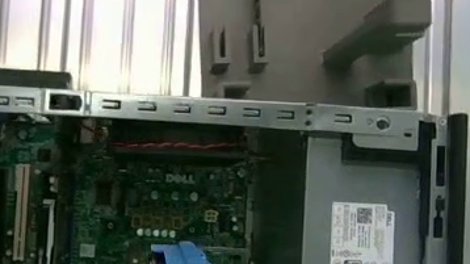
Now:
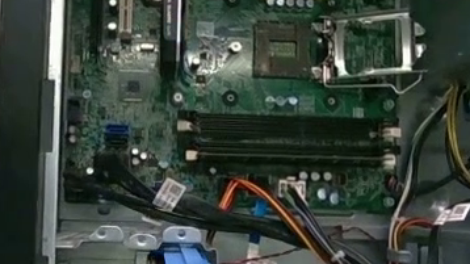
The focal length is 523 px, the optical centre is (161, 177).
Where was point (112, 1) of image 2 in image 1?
[10, 229]
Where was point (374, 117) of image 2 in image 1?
out of view
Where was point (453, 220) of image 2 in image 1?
out of view
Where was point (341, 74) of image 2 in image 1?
out of view
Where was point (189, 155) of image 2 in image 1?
out of view
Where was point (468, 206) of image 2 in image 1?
out of view
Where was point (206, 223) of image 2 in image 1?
out of view
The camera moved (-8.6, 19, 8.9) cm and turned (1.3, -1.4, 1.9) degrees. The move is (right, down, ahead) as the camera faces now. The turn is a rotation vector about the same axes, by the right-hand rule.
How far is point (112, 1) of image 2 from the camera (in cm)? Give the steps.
In image 1: (10, 229)
Lens distortion: small
Without the rotation = (10, 229) rotated by (-1.3, 1.4, -1.9) degrees = (25, 245)
Parallax in y = 245 - 1 = 244 px
Pixels from centre = 245 - 177 = 68 px
Depth = (focal length * move down - pixels from centre * move ahead) / parallax = (523 * 19 - 68 * 8.9) / 244 = (9937 - 605.2) / 244 = 9331.8 / 244 = 38.2 cm
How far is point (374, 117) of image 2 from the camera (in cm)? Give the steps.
In image 1: out of view, so can't triangulate
Depth ≈ 38.3 cm
